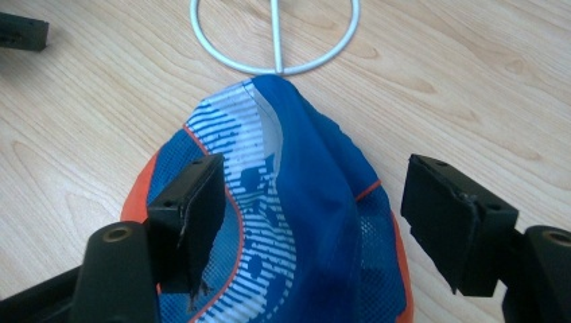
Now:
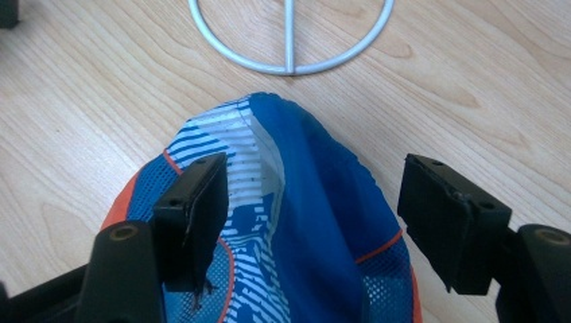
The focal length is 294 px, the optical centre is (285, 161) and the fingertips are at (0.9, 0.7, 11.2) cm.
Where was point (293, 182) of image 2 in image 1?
[290, 140]
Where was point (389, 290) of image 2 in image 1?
[374, 225]
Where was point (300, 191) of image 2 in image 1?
[297, 146]
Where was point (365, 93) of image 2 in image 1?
[342, 86]
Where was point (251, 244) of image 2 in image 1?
[256, 203]
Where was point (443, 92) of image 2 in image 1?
[406, 82]
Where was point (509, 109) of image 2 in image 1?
[460, 93]
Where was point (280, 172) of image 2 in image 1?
[279, 133]
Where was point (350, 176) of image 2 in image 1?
[334, 138]
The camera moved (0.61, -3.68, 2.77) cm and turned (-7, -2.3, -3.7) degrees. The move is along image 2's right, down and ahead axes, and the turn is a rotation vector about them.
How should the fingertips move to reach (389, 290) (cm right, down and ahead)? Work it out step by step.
In image 1: (374, 225)
Lens distortion: small
Without the rotation = (374, 225) rotated by (7, 2.3, 3.7) degrees = (382, 195)
Parallax in y = 195 - 290 = -95 px
Pixels from centre = 195 - 161 = 34 px
Depth = (focal length * move down - pixels from centre * move ahead) / parallax = (294 * (-3.68) - 34 * 2.77) / (-95) = (-1081.92 - 94.18) / (-95) = -1176.1 / (-95) = 12.4 cm
Right of the camera = (x - centre x) * depth / focal length = (389 - 285) * 12.4 / 294 = 4.4 cm
Down from the camera = (y - centre y) * depth / focal length = (290 - 161) * 12.4 / 294 = 5.4 cm
Offset = (right, down, depth) - fingertips = (4.4, 5.4, 12.4) - (0.9, 0.7, 11.2) = (3.5, 4.7, 1.2) cm
Between the fingers? no
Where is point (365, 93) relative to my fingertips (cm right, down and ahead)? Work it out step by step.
In image 1: (342, 86)
Lens distortion: small
Without the rotation = (342, 86) rotated by (7, 2.3, 3.7) degrees = (363, 50)
Parallax in y = 50 - 93 = -43 px
Pixels from centre = 50 - 161 = -111 px
Depth = (focal length * move down - pixels from centre * move ahead) / parallax = (294 * (-3.68) - (-111) * 2.77) / (-43) = (-1081.92 - (-307.47)) / (-43) = -774.45 / (-43) = 18.0 cm
Right of the camera = (x - centre x) * depth / focal length = (365 - 285) * 18.0 / 294 = 4.9 cm
Down from the camera = (y - centre y) * depth / focal length = (93 - 161) * 18.0 / 294 = -4.2 cm
Offset = (right, down, depth) - fingertips = (4.9, -4.2, 18.0) - (0.9, 0.7, 11.2) = (4.0, -4.9, 6.8) cm
Between the fingers? no
